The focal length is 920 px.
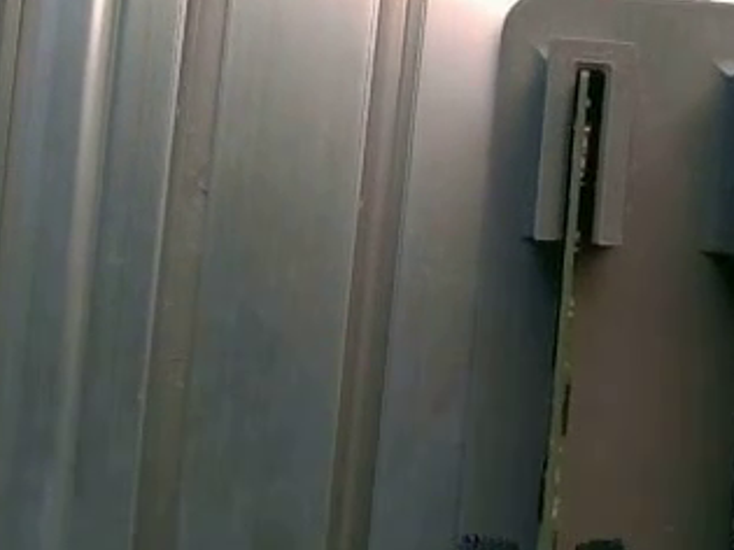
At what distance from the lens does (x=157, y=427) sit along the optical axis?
0.650ft

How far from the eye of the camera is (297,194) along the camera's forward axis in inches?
7.53

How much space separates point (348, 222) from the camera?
0.622 feet

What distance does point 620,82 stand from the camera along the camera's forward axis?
0.153 m

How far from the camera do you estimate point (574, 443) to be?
17.8cm

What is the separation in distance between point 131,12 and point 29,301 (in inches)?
2.49

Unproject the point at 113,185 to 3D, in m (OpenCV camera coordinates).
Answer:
(-0.052, -0.019, 0.198)

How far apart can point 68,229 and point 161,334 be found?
0.029 metres

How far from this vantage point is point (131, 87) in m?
0.196

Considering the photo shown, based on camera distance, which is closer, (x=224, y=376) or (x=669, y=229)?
(x=669, y=229)

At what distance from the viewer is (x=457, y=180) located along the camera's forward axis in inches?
7.27

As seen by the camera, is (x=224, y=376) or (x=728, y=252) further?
(x=224, y=376)

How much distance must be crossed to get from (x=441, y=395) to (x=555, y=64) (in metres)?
0.071

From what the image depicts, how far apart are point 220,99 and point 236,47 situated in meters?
0.011

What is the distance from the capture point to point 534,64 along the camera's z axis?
177 mm

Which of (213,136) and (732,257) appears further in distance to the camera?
(213,136)

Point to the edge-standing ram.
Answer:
[565, 339]

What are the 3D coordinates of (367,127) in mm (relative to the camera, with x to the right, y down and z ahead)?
(0, -30, 189)
